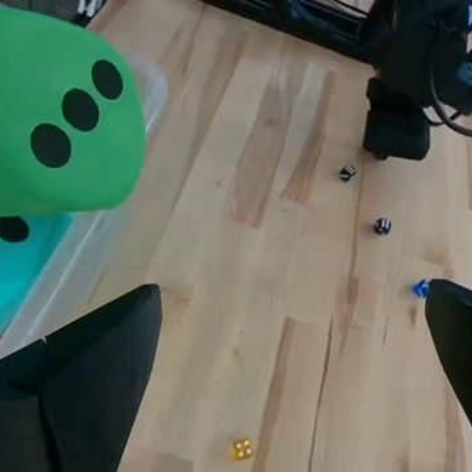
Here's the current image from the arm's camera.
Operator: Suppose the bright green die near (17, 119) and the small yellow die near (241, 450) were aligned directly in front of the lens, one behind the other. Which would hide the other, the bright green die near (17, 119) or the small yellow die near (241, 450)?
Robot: the bright green die
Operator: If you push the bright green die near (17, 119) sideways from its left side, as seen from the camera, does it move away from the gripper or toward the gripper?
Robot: toward the gripper
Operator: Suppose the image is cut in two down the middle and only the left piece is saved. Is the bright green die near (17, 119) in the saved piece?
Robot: yes
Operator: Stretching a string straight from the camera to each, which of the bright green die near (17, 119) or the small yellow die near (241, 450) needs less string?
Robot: the bright green die
